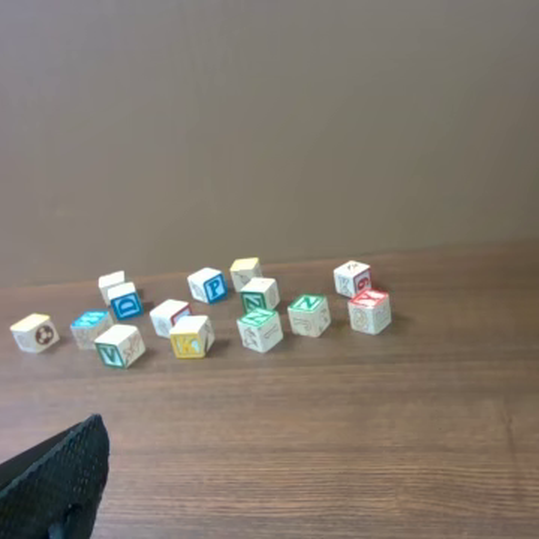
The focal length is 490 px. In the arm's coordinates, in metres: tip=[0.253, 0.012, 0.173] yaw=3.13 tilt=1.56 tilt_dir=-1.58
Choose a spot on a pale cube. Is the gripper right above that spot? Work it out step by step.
Pale cube: pixel (309, 313)
Going straight down, the gripper lands: below the image
Offset right in the image: about -0.057 m
Offset up in the image: about 0.332 m
Image right, in the arm's axes = (cos(yaw), sin(yaw)) = (cos(3.13), sin(3.13)) = (-1.000, 0.012)
Image up, in the arm's axes = (-sin(yaw), cos(yaw)) = (-0.012, -1.000)
Move = offset right * image right + offset up * image up = -0.057 * (-1.000, 0.012) + 0.332 * (-0.012, -1.000) = (0.053, -0.333) m
Target = tip + move = (0.253, 0.012) + (0.053, -0.333) = (0.306, -0.321) m
Length of the move = sqrt(0.053^2 + (-0.333)^2) = 0.337 m
Lined up (within 0.02 m)? 0.337 >= 0.02, so no
